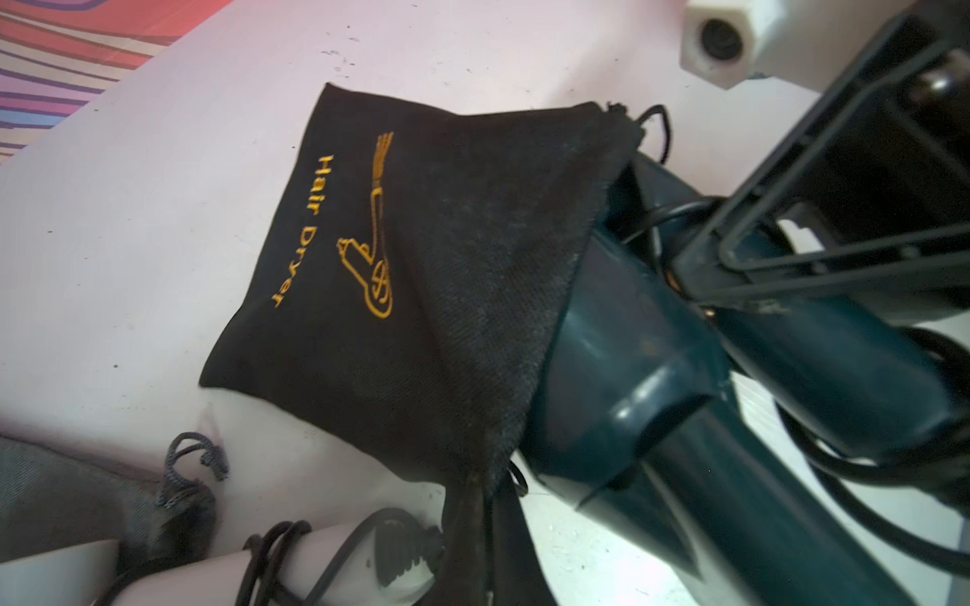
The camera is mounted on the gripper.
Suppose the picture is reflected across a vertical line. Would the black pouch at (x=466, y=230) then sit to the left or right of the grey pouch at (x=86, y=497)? Left
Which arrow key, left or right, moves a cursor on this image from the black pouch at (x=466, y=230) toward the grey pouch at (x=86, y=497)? Left
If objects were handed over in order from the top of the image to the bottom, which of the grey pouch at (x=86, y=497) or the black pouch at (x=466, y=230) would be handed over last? The grey pouch
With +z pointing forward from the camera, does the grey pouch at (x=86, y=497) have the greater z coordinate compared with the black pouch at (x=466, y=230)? Yes
